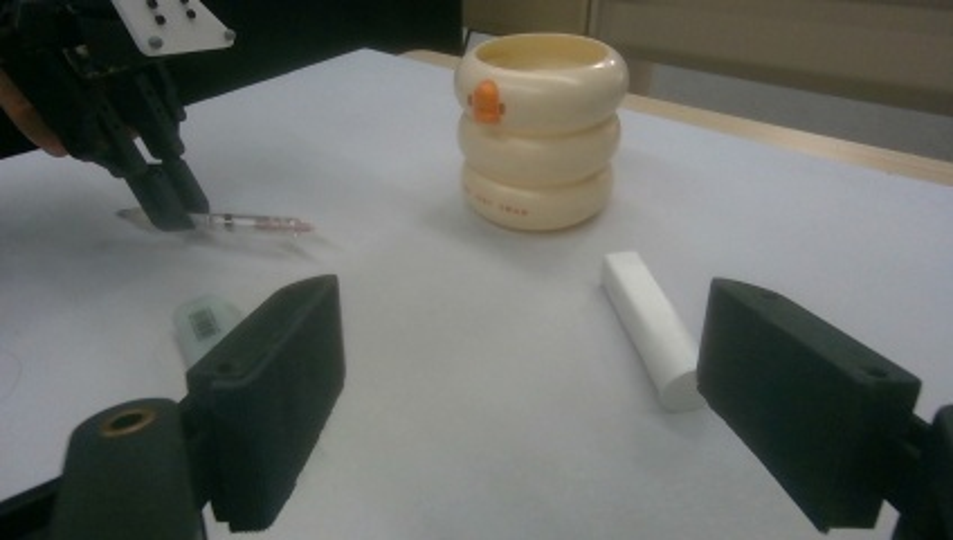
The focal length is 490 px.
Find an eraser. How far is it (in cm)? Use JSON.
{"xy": [666, 345], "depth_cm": 20.7}
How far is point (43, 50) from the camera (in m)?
0.236
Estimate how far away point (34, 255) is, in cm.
31.5
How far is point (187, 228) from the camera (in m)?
0.310
